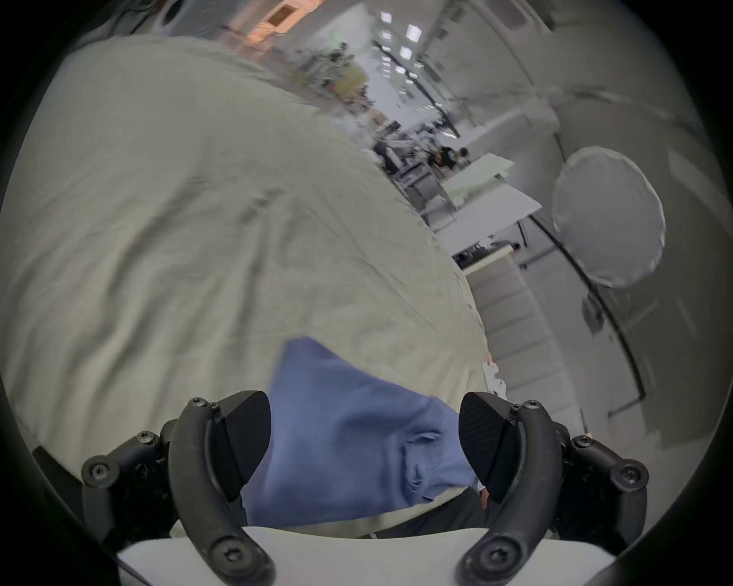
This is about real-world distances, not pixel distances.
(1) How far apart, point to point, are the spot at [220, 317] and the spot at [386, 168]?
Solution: 425.6 cm.
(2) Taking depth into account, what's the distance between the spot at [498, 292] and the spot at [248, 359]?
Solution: 127.9 cm.
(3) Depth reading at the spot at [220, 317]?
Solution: 14.6 cm.
